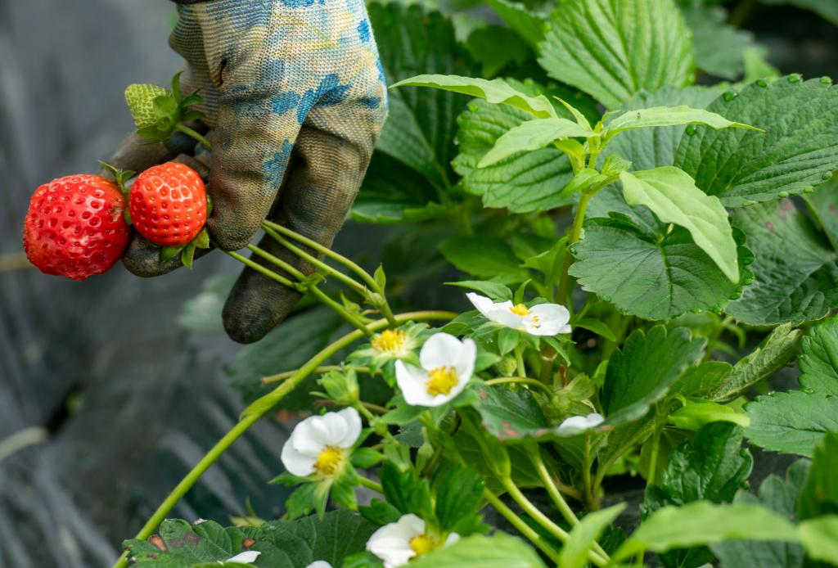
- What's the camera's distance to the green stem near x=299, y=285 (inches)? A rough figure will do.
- About 17 in.
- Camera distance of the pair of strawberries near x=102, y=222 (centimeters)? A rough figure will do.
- About 42 cm.
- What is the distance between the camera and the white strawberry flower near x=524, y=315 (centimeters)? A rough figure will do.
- About 39 cm.
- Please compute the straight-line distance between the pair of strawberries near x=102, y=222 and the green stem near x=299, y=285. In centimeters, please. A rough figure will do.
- About 7 cm.
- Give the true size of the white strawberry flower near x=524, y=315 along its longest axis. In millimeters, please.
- About 32 mm.
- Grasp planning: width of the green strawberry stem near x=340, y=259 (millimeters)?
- About 2 mm.
